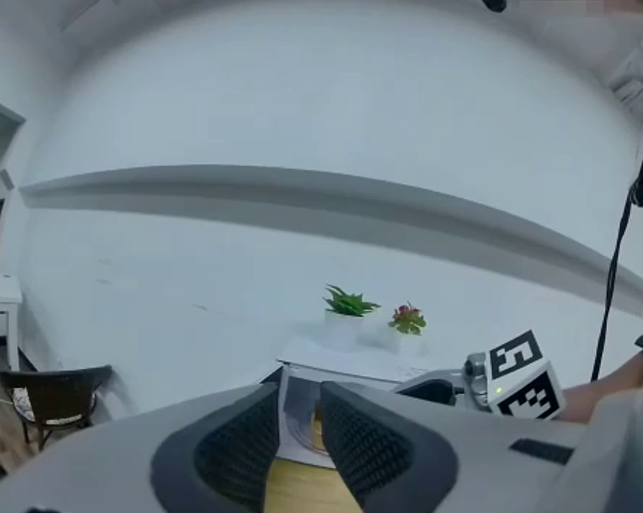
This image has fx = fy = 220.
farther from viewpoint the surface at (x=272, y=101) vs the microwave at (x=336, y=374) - The surface at (x=272, y=101).
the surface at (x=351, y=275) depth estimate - 74.4 centimetres.
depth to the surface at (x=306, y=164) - 64.2 centimetres.
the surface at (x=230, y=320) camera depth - 73.3 centimetres.
